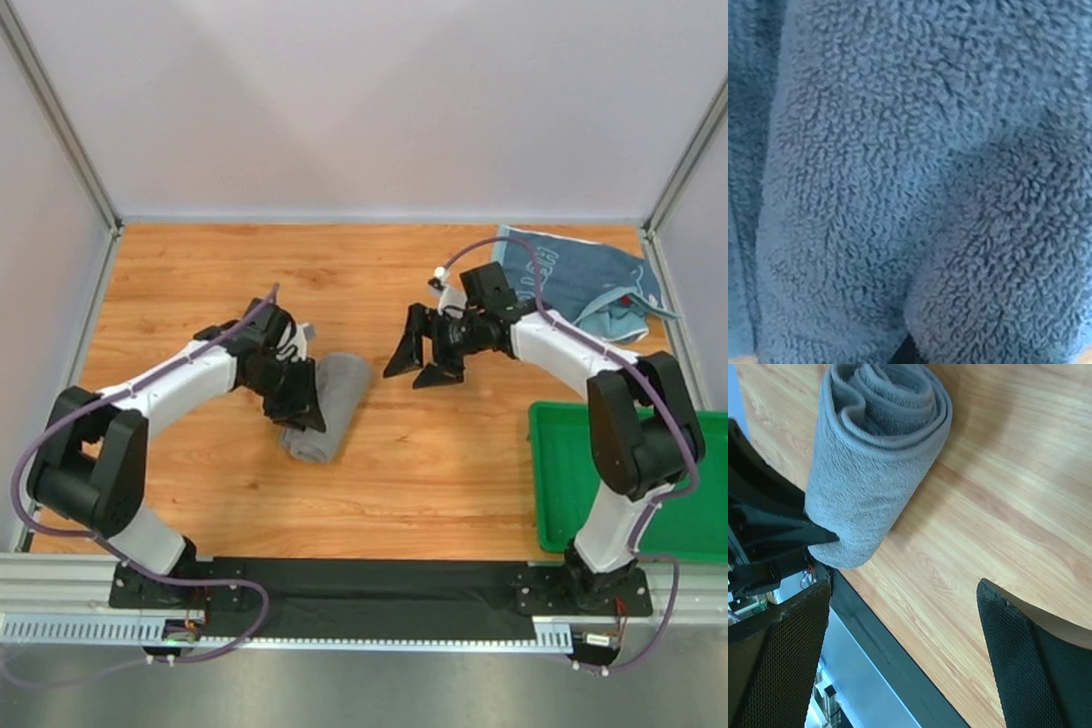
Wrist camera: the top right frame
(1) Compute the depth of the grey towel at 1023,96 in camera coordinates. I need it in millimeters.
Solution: ~106mm
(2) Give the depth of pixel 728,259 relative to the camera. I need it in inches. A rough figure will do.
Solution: ~6in
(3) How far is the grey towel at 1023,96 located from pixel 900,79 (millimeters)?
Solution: ~21mm
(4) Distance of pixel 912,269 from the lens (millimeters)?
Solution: ~124mm
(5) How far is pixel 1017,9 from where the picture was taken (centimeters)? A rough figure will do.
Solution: ~10cm
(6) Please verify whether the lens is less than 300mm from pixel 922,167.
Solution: yep
